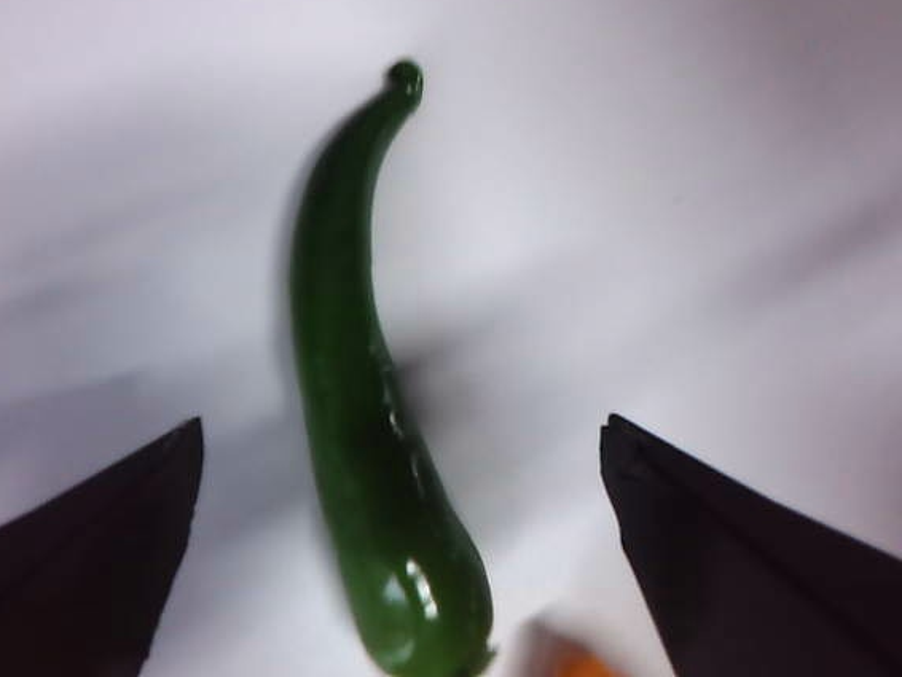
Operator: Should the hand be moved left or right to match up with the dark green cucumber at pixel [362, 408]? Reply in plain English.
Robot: To line up with the dark green cucumber at pixel [362, 408], the gripper must shift left.
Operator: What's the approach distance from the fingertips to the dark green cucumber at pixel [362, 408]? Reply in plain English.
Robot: Moving straight along its axis, the tool tip reaches the level of the dark green cucumber at pixel [362, 408] after 0.042 metres.
